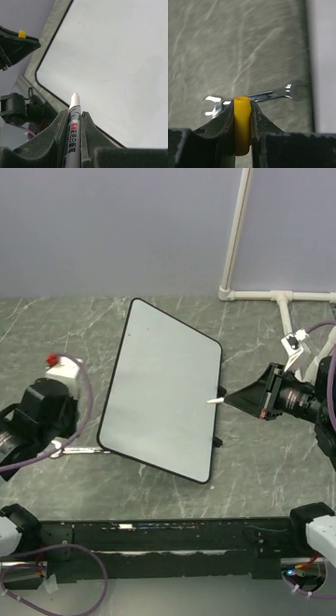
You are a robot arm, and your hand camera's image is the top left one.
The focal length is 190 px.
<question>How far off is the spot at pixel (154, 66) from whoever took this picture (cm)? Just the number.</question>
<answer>32.4</answer>
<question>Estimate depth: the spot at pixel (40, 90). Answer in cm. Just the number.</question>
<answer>72.4</answer>
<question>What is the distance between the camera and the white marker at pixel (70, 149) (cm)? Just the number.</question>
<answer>9.7</answer>
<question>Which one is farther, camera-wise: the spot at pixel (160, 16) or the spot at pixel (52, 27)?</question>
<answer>spot at pixel (52, 27)</answer>
